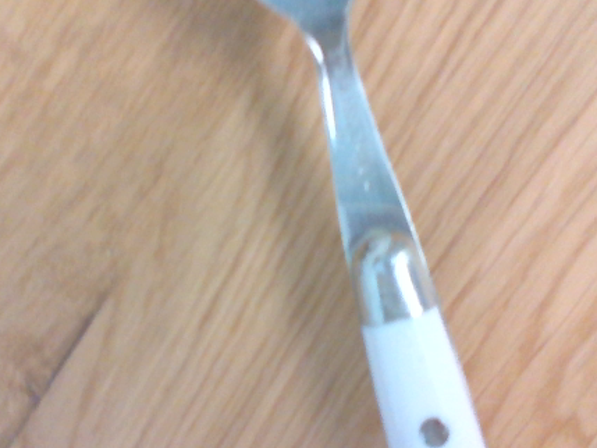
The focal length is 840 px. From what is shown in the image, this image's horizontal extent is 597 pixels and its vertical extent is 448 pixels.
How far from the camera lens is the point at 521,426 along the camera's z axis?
0.153 metres

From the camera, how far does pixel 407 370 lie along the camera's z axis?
13.7cm

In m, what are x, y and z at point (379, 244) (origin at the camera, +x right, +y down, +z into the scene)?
(0.013, 0.003, 0.138)

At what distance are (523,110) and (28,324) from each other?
3.89 inches

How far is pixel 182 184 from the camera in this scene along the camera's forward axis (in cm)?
15.5

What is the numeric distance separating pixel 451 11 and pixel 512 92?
0.70 inches

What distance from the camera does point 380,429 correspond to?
0.506ft

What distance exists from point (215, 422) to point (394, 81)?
7.1cm

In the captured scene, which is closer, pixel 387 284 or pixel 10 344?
pixel 387 284

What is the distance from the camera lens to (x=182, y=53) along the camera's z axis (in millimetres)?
154

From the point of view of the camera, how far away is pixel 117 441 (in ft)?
0.517

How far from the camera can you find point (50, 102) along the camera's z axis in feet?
0.512

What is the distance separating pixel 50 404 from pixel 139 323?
0.077ft

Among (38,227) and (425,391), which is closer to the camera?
(425,391)

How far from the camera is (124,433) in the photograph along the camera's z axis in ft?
0.517

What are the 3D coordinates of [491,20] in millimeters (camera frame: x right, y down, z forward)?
(33, -35, 151)

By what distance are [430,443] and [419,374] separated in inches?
0.46

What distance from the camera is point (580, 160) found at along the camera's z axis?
15.1 cm

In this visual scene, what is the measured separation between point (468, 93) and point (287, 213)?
0.125 feet

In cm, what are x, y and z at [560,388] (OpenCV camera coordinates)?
(4.6, 2.9, 15.2)
